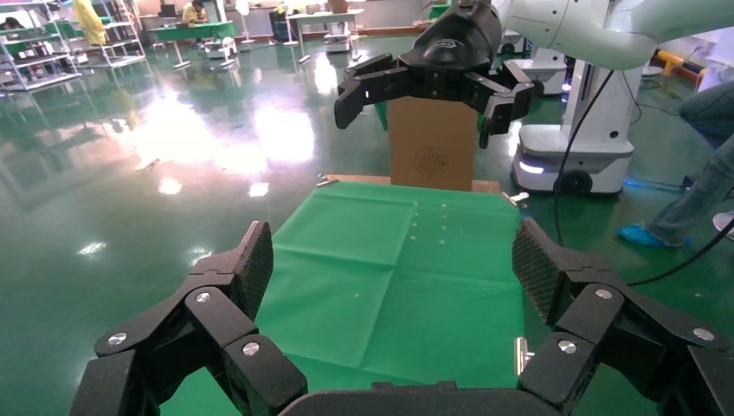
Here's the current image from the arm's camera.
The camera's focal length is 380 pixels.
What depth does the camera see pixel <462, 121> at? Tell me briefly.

Along the camera's viewing axis, pixel <462, 121> is 5.4 feet out.

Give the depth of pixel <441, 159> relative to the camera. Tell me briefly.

In camera coordinates, pixel <441, 159> has a depth of 5.8 feet.

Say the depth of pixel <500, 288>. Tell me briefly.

From the viewpoint of this photo, pixel <500, 288> is 2.5 feet away.

